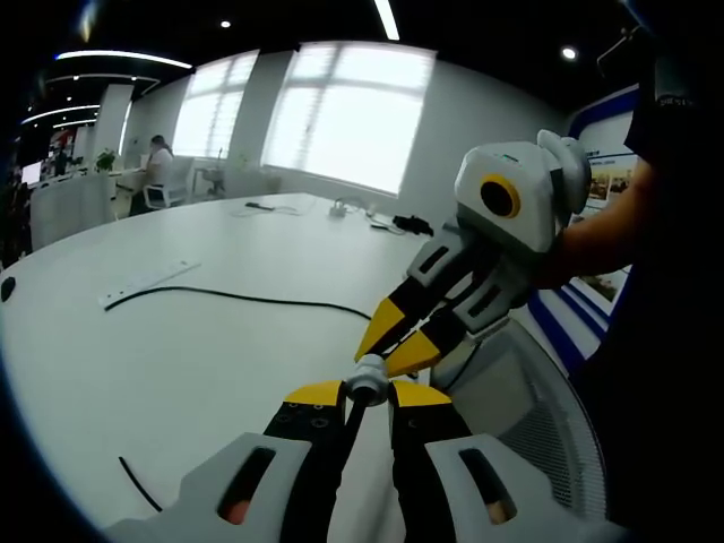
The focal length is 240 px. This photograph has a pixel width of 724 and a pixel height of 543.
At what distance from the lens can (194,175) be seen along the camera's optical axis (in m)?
2.51

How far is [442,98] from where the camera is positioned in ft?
6.03

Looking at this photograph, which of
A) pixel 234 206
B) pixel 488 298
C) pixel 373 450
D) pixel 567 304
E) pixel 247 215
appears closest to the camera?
pixel 488 298

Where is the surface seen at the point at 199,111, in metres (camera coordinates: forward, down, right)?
(2.631, -2.793, -2.856)

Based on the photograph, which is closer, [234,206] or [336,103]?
[234,206]

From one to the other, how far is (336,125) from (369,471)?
2.80m

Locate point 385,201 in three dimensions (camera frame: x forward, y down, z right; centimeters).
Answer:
(237.4, -73.9, 19.7)

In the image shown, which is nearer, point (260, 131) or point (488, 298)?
point (488, 298)

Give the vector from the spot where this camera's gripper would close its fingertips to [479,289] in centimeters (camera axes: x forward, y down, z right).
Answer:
(2.9, -4.9, 7.1)

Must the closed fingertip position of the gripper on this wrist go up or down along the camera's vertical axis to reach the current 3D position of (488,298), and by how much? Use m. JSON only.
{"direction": "up", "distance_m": 0.043}

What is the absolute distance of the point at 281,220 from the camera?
1056mm

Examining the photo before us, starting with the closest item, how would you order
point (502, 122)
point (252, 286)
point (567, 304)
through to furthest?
1. point (252, 286)
2. point (567, 304)
3. point (502, 122)

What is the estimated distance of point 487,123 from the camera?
1784 millimetres

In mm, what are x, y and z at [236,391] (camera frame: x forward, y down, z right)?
(252, 154, -168)

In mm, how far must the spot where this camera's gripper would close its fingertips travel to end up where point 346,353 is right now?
285

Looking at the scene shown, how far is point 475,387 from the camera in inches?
11.96

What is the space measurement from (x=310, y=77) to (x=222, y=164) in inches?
70.11

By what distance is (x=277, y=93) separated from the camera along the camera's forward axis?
89.70 inches

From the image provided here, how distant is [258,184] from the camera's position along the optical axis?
1851 mm

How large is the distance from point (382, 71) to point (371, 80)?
0.565 ft

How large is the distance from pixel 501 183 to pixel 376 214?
184.3 centimetres

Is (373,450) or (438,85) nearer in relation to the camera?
(373,450)

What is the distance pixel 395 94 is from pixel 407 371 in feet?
8.84

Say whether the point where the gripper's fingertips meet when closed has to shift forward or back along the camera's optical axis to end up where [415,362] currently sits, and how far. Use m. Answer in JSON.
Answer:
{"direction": "forward", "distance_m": 0.020}

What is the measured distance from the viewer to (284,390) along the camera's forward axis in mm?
282

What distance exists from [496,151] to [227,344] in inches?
15.84

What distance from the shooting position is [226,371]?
274 millimetres
